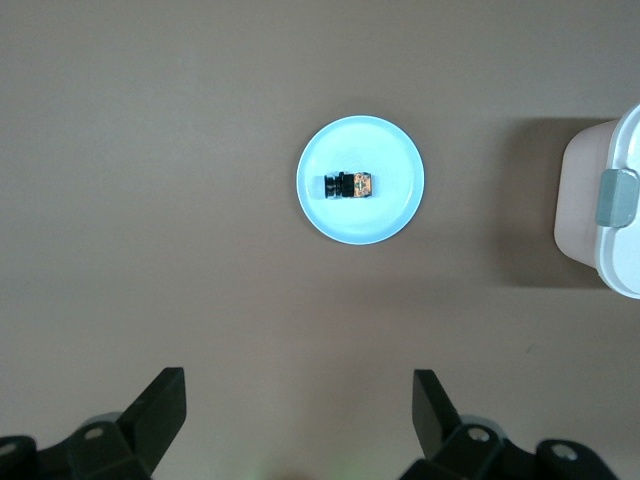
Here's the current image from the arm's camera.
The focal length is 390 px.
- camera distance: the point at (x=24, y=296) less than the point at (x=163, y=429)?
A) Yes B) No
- B
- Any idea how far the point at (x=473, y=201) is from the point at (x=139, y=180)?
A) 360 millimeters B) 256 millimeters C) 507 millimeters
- C
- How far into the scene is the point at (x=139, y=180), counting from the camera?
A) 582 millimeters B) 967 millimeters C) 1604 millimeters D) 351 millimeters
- A
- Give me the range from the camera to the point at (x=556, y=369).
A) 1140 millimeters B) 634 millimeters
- B
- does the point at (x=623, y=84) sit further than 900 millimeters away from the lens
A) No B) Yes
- A
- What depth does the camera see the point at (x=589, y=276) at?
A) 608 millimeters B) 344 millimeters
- A
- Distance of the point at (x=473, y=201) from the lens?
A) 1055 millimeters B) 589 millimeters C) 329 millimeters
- B
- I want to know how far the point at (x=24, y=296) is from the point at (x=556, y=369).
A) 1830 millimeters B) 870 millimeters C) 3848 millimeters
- B
